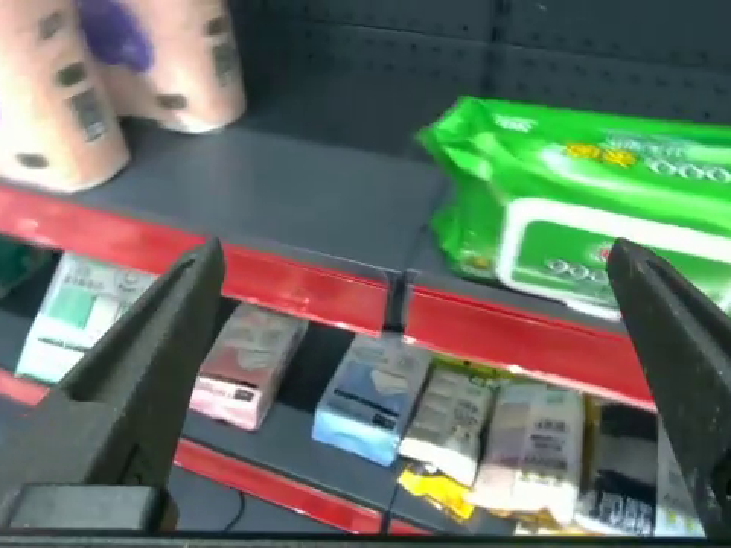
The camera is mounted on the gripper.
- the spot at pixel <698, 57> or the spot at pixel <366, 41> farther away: the spot at pixel <366, 41>
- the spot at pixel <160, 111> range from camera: 45.4 cm
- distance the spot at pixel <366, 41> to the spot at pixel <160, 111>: 22.1 cm
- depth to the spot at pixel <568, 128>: 26.2 cm
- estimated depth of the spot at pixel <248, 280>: 36.2 cm
